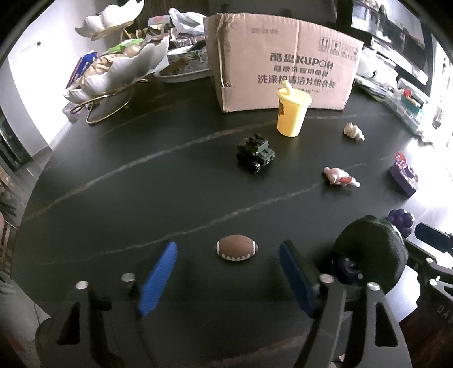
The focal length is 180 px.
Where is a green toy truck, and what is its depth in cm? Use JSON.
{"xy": [256, 153], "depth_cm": 16.1}
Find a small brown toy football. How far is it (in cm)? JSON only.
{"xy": [237, 249], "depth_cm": 12.1}
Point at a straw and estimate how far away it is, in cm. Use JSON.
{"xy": [287, 88], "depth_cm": 15.6}
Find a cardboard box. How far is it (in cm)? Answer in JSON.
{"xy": [283, 61], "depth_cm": 17.0}
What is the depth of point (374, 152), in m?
0.188
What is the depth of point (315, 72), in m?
0.183
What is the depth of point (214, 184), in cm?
17.2
